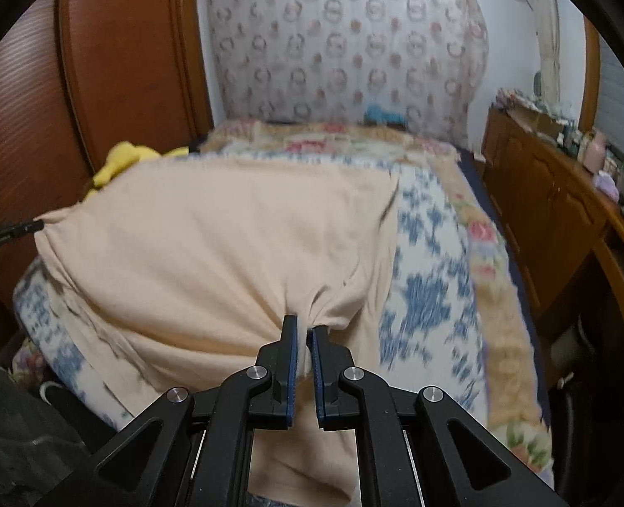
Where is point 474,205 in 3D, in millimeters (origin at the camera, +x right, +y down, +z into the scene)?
(606, -180, 807)

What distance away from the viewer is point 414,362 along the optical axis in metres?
0.17

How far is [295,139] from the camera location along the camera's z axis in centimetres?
126.9

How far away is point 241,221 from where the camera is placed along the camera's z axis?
28.8 centimetres

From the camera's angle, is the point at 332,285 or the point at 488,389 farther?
the point at 488,389

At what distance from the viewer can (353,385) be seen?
0.07 m

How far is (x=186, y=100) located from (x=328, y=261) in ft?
4.86

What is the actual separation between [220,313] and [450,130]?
219.8cm

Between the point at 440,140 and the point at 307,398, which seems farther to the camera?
the point at 440,140

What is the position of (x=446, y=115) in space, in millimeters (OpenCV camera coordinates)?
(1079, -1095, 1629)

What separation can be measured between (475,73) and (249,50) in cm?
185.9

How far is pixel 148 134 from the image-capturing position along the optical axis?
978 mm

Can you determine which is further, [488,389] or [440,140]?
[440,140]

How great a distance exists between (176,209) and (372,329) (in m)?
0.29

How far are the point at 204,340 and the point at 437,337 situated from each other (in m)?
0.18

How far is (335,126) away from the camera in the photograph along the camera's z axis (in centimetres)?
137.4

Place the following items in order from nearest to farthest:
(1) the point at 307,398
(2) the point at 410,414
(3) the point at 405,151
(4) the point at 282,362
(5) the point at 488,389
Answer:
(2) the point at 410,414 < (4) the point at 282,362 < (1) the point at 307,398 < (5) the point at 488,389 < (3) the point at 405,151

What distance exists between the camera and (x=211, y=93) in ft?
6.37

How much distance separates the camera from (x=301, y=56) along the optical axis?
1630mm

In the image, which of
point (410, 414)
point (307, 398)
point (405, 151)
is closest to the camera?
point (410, 414)

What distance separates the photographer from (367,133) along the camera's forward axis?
4.277ft

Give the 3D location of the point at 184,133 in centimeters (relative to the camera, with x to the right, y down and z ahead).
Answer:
(-72.7, -69.7, 123.6)

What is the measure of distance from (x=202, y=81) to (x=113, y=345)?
7.915ft
